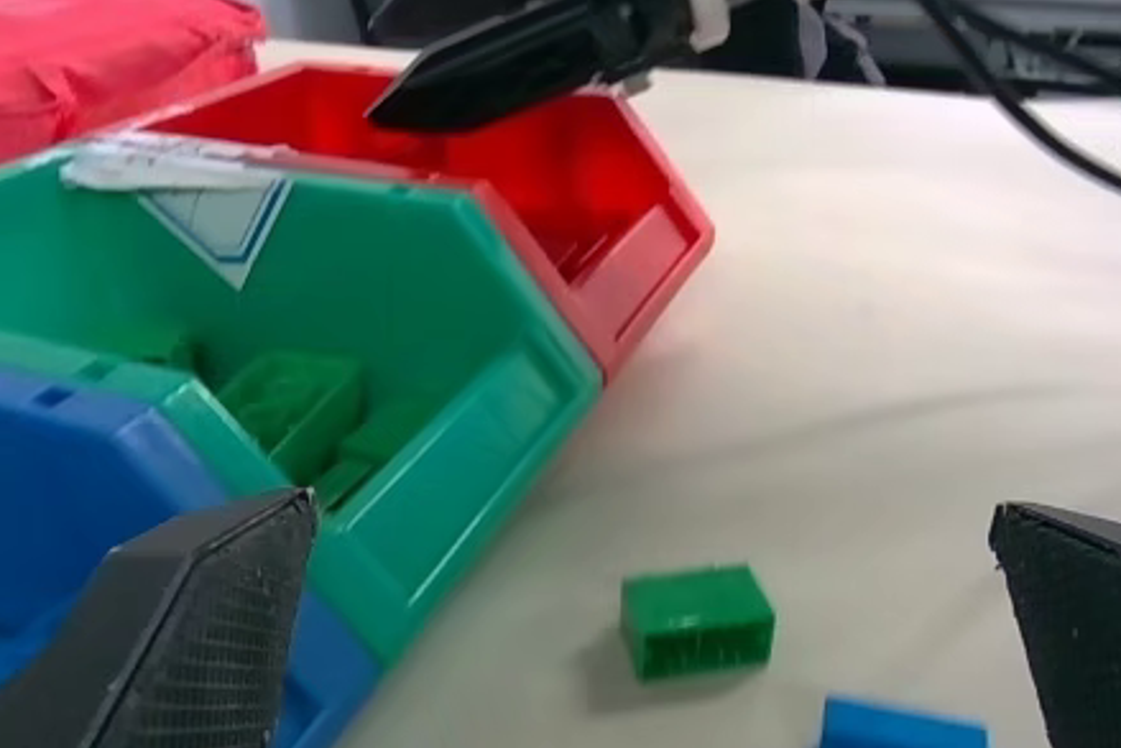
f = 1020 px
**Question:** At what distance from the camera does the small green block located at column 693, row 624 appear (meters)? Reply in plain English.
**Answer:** The small green block located at column 693, row 624 sits 0.232 m from the camera.

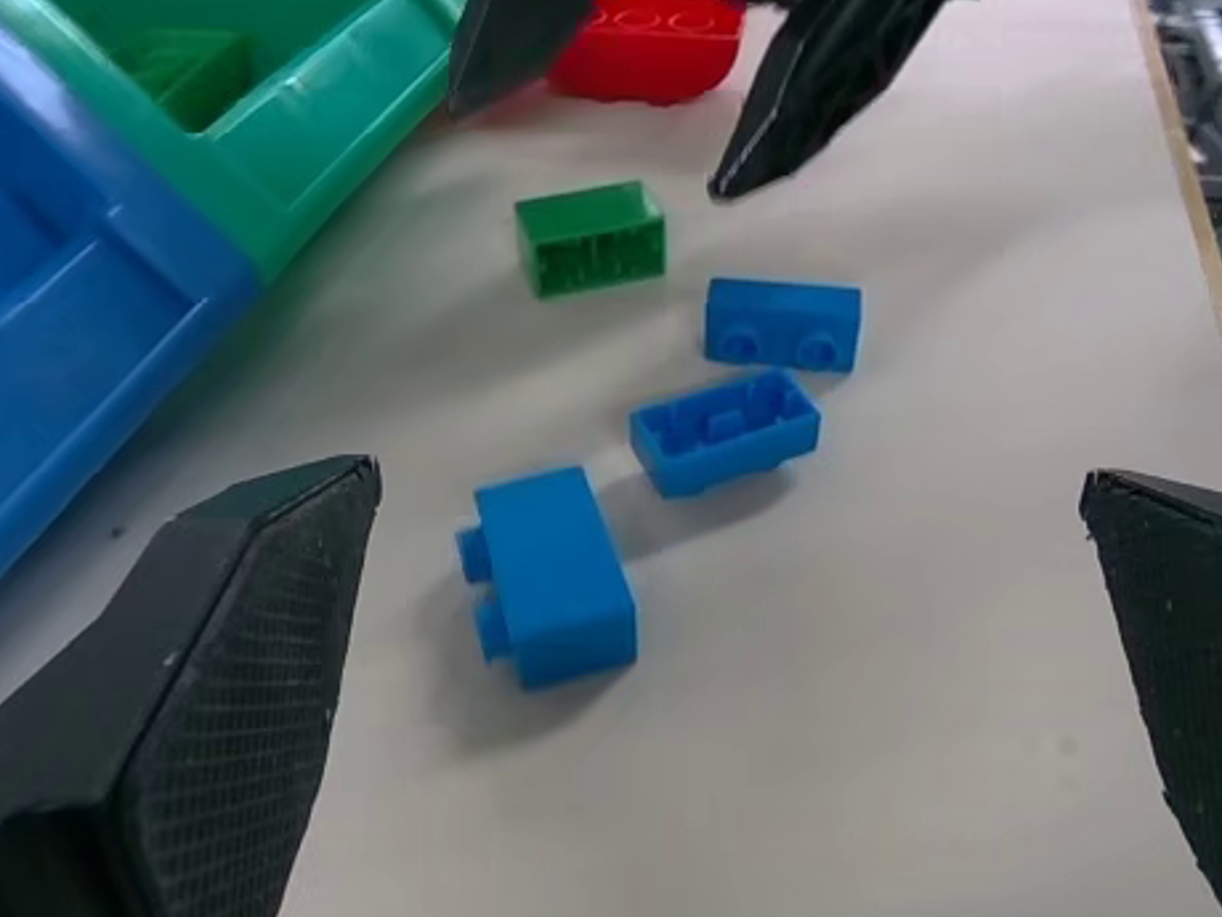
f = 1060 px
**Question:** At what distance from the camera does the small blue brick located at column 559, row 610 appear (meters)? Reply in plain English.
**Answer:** The small blue brick located at column 559, row 610 sits 0.163 m from the camera.

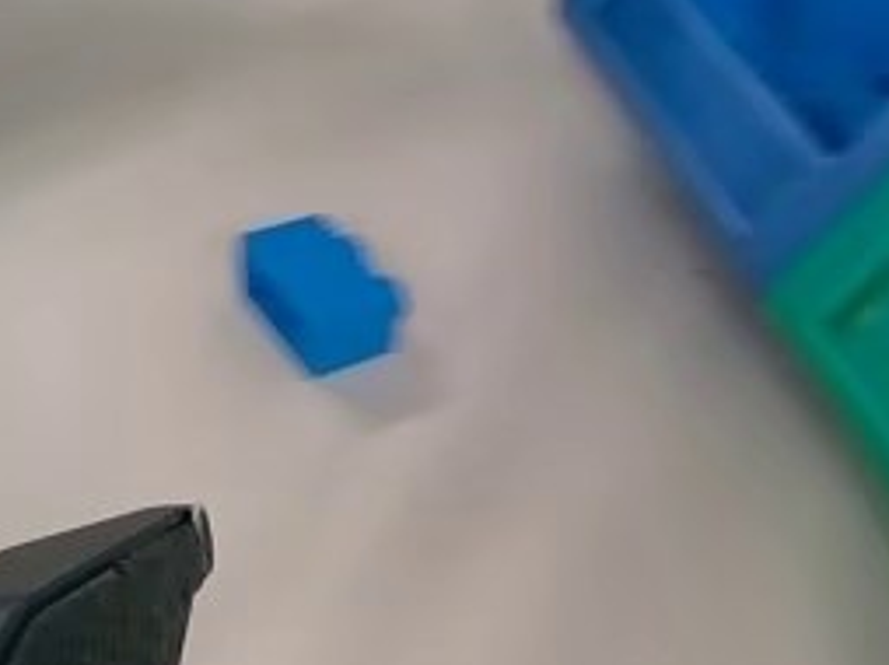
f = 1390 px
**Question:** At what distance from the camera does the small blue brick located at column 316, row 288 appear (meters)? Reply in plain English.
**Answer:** The small blue brick located at column 316, row 288 sits 0.273 m from the camera.

